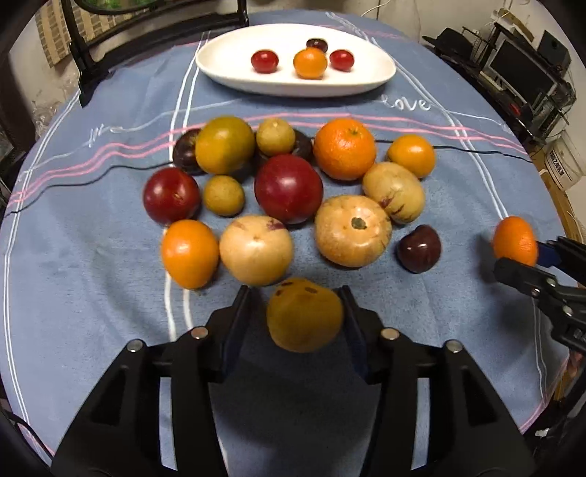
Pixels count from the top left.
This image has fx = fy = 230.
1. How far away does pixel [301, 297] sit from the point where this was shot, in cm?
Estimated at 9.8 cm.
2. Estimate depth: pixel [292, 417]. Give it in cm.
Its depth is about 9.5 cm.
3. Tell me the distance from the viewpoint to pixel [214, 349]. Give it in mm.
It's 71 mm away.
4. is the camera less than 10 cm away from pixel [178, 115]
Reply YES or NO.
NO.
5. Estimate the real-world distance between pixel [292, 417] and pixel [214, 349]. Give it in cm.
It's about 7.2 cm.
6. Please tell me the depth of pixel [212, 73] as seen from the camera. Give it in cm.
Estimated at 17.2 cm.
